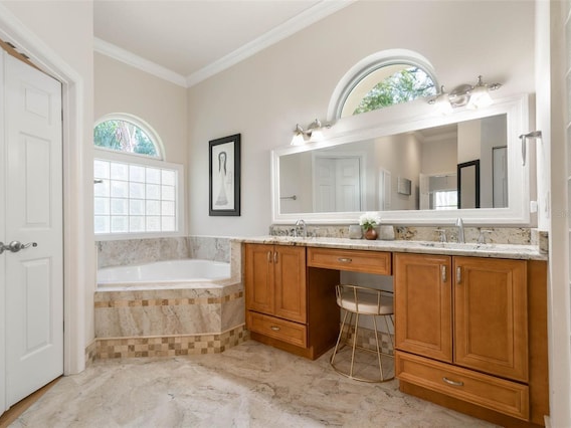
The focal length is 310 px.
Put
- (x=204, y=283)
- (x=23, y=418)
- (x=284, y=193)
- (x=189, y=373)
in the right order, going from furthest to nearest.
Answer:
(x=284, y=193) → (x=204, y=283) → (x=189, y=373) → (x=23, y=418)

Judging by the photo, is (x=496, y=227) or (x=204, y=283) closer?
(x=496, y=227)

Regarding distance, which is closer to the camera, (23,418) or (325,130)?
(23,418)

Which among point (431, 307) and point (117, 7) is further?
point (117, 7)

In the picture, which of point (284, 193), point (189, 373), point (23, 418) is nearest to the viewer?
point (23, 418)

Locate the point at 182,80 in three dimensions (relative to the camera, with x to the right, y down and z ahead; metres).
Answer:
(-1.41, -1.81, 4.11)

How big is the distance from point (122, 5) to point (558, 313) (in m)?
3.73

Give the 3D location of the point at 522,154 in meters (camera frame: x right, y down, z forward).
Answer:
(1.42, -0.36, 1.92)

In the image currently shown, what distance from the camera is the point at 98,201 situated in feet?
11.0

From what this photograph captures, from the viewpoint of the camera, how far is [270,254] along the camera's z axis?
8.36 ft

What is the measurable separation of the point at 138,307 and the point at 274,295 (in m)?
1.12

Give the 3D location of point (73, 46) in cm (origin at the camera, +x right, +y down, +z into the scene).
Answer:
(-154, -122, 216)

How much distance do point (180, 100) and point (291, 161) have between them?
206 centimetres

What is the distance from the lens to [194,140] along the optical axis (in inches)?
162

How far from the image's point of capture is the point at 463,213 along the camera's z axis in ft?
7.15

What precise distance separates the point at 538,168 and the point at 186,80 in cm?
396

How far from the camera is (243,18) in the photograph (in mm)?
2985

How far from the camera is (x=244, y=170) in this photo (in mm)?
3543

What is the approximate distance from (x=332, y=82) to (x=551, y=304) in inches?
89.9

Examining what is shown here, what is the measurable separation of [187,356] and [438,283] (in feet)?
6.40

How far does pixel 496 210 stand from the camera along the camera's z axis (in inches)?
81.1

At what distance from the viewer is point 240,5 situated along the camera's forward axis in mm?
2791

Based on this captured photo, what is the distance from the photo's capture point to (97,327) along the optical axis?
2.39 meters
